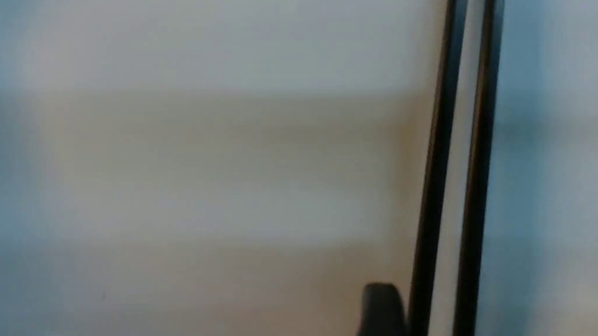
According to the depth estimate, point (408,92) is 0.168m from the camera.
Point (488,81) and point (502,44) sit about 0.012m from each other.
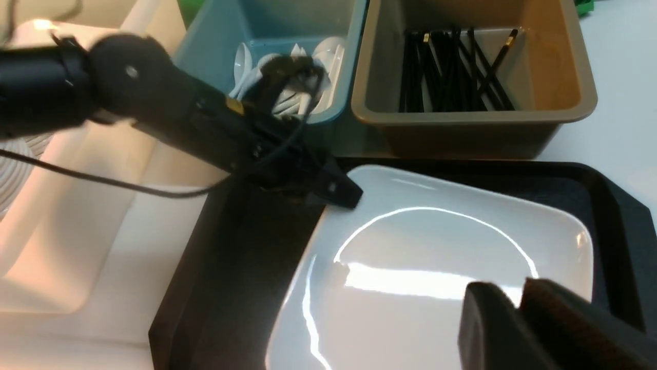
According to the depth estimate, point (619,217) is 0.420m from the camera.
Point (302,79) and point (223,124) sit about 0.107m from each other.
